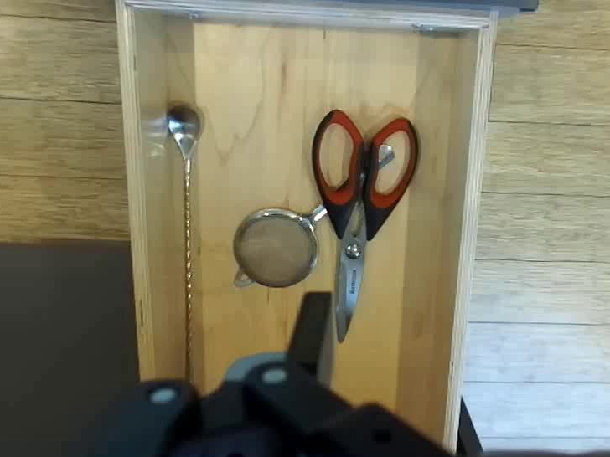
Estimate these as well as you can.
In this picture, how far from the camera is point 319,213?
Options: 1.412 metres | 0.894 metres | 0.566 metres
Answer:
0.566 metres
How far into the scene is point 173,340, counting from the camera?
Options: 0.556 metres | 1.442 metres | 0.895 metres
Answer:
0.556 metres
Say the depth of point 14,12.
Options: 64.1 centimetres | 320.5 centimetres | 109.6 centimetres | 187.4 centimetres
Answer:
109.6 centimetres
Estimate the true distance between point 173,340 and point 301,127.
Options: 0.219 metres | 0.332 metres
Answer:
0.219 metres
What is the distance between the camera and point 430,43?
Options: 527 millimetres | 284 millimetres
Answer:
527 millimetres
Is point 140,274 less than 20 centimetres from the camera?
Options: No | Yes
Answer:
No
